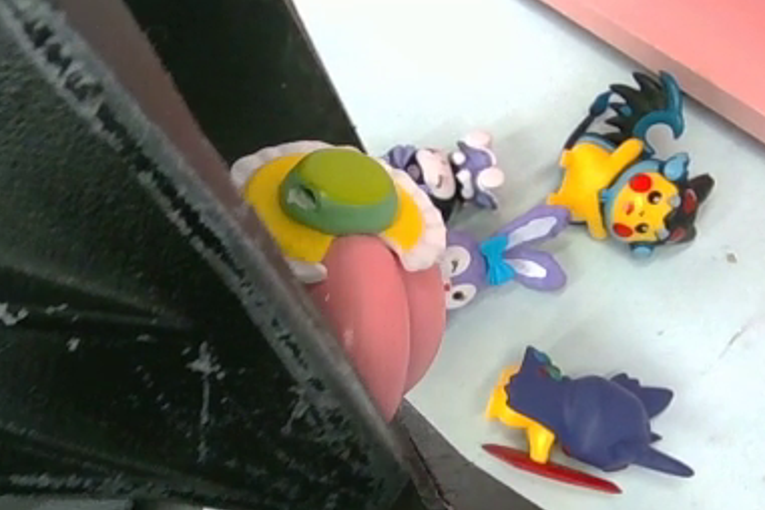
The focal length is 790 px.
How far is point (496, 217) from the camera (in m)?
0.358
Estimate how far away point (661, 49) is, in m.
0.343
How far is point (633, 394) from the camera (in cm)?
30.7
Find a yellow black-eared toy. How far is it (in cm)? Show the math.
Location: (635, 195)
Edge pixels: (613, 237), (670, 74)
Size in the image = sqrt((670 - 613)^2 + (237 - 74)^2) = 173 px
Real size: about 6.9 cm
Depth = focal length * real size / size in the image = 790 * 6.9 / 173 = 31.5 cm
